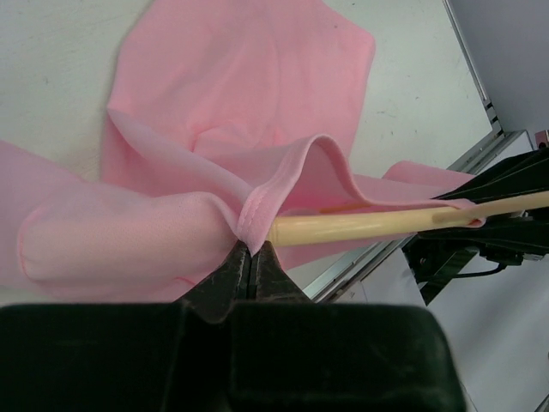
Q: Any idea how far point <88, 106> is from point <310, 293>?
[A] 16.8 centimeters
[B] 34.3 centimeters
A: B
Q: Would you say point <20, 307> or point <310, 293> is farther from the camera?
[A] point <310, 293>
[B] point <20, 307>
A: A
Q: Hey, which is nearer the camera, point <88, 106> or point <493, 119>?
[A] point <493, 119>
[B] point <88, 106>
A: B
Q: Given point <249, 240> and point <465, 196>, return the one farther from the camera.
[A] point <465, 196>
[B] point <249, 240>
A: A
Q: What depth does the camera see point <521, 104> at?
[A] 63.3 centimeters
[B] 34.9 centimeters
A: A
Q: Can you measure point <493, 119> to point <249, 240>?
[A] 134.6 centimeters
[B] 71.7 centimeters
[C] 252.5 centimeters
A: B
